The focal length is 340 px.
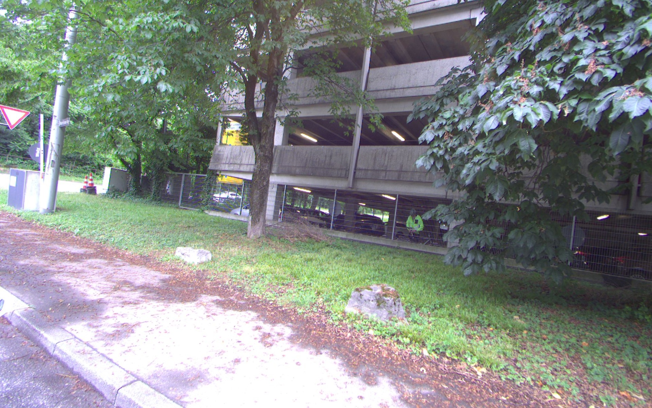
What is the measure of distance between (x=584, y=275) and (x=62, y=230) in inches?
523

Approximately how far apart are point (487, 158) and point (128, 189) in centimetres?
2112

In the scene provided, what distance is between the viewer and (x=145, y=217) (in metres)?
11.4

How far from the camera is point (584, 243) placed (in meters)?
8.85

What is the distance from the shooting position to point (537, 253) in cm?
451

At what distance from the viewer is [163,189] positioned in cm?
1908

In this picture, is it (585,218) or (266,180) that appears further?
(266,180)

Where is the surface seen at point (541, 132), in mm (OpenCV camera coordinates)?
(1877, -685, 2946)

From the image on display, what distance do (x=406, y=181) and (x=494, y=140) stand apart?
8.21 meters

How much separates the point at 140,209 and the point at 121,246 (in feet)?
26.5

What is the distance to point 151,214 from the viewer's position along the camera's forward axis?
12652 mm

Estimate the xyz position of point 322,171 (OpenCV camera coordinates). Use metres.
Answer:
(-0.19, -1.59, 13.25)

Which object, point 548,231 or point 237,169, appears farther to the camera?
point 237,169

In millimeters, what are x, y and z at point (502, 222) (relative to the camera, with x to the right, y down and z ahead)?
(2556, 131, 4909)

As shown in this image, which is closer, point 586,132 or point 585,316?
point 586,132

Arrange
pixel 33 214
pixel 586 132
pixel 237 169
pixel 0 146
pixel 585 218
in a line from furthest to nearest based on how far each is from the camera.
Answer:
pixel 0 146
pixel 237 169
pixel 33 214
pixel 585 218
pixel 586 132

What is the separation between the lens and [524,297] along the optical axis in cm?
563

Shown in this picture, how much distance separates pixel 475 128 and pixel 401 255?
260 inches

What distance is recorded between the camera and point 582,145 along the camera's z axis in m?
3.47

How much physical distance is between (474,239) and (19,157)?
4293 cm

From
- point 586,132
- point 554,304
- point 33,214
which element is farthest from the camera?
point 33,214

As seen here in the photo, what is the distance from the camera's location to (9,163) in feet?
103

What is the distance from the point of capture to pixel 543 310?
513 centimetres
